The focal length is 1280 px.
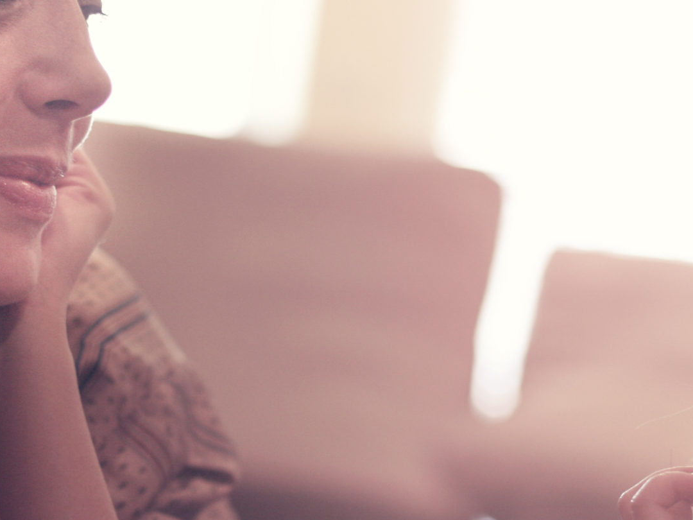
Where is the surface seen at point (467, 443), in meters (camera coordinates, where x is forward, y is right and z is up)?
(1.20, 0.11, -0.17)

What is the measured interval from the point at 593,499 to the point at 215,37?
221 centimetres

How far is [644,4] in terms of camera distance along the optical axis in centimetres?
330

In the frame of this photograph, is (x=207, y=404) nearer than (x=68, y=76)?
No

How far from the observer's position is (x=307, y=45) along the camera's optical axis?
3363 millimetres

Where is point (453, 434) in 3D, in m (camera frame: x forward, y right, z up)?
(1.24, 0.10, -0.17)

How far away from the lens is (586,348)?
4.75ft

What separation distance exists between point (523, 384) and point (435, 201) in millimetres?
236

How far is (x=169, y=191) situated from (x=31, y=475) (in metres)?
0.78

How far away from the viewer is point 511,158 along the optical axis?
3.26m

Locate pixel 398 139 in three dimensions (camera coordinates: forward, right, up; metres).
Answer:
(3.37, 0.14, 0.31)

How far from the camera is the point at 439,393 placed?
1328 millimetres

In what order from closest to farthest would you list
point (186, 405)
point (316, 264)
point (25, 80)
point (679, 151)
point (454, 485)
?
point (25, 80) < point (186, 405) < point (454, 485) < point (316, 264) < point (679, 151)

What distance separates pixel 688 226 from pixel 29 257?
8.67ft

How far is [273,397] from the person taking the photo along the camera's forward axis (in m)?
1.19

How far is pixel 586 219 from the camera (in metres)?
2.98

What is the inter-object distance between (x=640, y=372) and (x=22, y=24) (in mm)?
877

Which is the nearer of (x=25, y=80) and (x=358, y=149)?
(x=25, y=80)

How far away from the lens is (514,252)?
2173 mm

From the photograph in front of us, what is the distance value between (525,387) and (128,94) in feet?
1.84

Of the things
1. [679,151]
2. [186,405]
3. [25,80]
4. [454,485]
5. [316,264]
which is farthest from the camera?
[679,151]

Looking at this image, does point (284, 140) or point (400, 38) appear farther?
point (400, 38)

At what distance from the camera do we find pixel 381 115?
3376 mm
